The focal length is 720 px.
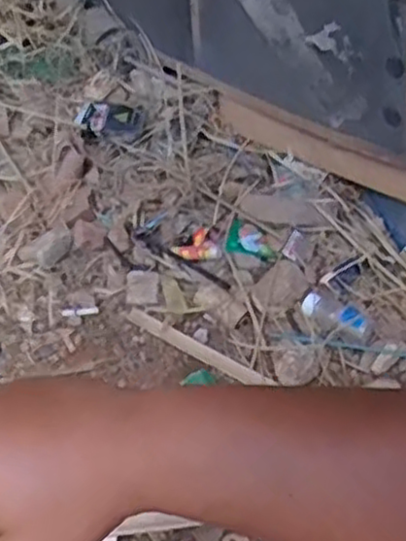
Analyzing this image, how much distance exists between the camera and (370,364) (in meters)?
0.915

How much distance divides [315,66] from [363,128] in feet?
0.340

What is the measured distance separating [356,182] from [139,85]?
1.451 ft

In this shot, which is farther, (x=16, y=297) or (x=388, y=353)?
(x=16, y=297)

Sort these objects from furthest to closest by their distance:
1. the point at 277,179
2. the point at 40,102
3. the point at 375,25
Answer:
1. the point at 40,102
2. the point at 277,179
3. the point at 375,25

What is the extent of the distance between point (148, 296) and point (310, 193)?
278 millimetres

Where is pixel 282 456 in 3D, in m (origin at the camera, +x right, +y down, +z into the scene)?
(0.034, 0.081, 0.309)

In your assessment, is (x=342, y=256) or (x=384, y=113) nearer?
(x=384, y=113)

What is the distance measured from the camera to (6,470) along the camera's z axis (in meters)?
0.325

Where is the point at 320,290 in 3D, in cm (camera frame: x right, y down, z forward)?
(16.2, 2.8, 99.1)

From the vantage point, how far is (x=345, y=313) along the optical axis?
0.938 metres

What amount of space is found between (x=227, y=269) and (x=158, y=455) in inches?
28.05

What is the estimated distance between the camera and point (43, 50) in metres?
1.302

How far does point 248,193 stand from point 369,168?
0.593ft

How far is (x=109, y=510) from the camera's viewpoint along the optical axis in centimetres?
32.3

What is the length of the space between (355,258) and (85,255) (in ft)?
1.292

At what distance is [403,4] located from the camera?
31.98 inches

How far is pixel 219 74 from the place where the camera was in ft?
3.867

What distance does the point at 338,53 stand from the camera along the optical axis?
0.912 metres

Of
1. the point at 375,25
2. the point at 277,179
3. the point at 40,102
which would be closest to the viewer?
the point at 375,25

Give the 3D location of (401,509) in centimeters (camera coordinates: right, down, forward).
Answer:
(8.4, 10.1, 29.4)

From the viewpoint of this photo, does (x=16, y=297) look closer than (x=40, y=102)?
Yes

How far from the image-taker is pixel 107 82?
47.29 inches
